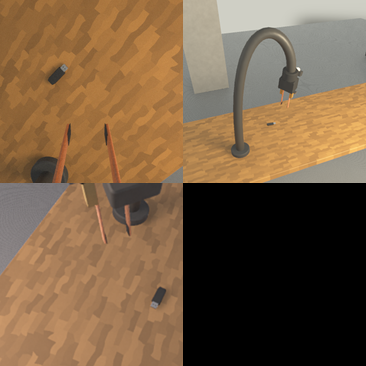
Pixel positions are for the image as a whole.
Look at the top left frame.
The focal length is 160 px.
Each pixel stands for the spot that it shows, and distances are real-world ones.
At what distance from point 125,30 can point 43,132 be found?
28.1 cm

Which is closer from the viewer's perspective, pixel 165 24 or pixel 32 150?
pixel 165 24

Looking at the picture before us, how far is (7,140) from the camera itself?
1.324ft

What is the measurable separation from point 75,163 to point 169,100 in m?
0.249

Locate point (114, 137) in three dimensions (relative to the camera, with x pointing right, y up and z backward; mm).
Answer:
(49, -98, -354)

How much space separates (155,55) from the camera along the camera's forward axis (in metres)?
0.304

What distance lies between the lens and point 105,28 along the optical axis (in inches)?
12.11

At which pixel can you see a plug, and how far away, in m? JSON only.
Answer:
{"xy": [57, 74], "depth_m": 0.336}

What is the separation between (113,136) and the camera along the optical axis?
1.161 feet

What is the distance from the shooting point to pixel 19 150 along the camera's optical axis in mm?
404

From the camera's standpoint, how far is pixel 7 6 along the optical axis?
1.080 ft

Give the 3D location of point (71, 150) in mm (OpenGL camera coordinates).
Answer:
(-47, -135, -379)

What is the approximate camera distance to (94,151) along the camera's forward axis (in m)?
0.370

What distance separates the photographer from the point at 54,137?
379 mm

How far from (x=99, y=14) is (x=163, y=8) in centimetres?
11.0

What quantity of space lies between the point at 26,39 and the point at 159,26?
0.846ft

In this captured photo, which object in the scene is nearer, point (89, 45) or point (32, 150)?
point (89, 45)
